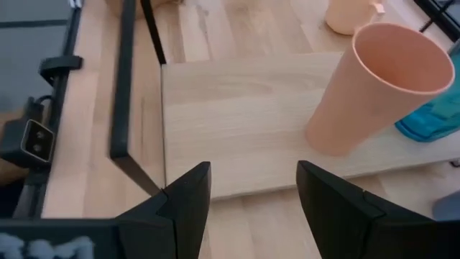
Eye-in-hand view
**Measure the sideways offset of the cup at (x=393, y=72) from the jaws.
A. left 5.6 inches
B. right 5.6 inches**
B

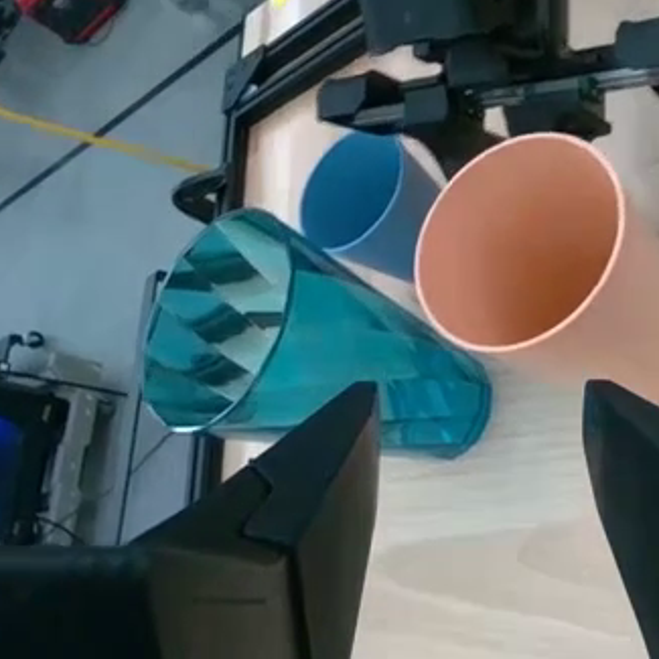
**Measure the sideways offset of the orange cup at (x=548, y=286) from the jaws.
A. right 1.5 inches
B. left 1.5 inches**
A

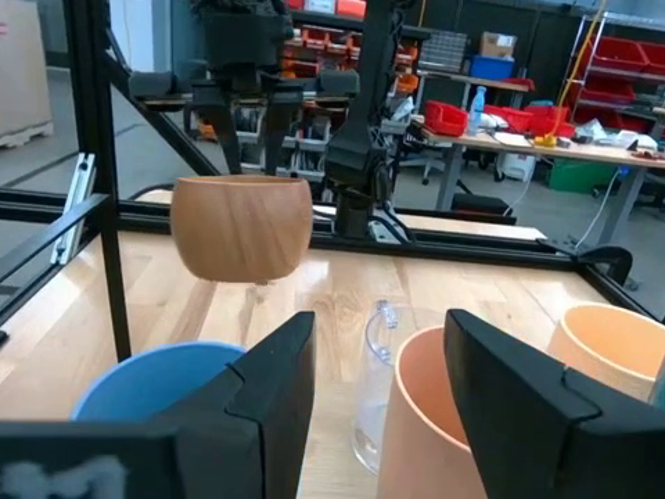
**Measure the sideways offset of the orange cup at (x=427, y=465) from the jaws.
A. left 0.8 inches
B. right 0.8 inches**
B

